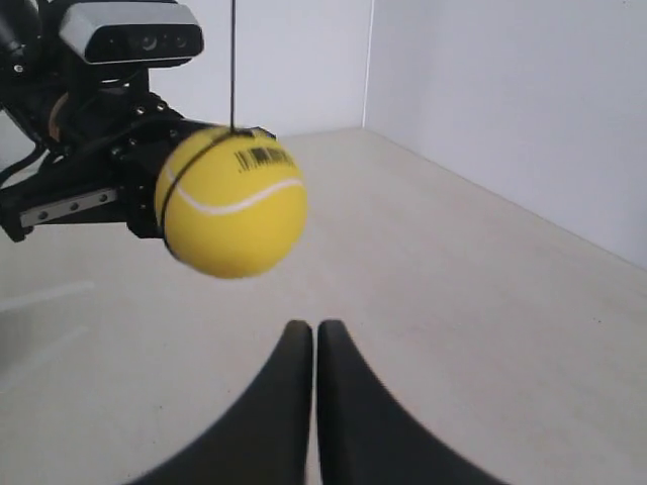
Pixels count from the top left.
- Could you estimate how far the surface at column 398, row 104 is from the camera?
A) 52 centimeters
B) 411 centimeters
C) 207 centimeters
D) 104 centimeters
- D) 104 centimeters
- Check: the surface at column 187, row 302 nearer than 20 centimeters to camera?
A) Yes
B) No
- B) No
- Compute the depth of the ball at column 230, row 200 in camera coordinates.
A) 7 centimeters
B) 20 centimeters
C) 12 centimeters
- B) 20 centimeters
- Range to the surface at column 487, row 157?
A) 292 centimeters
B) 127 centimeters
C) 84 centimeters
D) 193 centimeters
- C) 84 centimeters
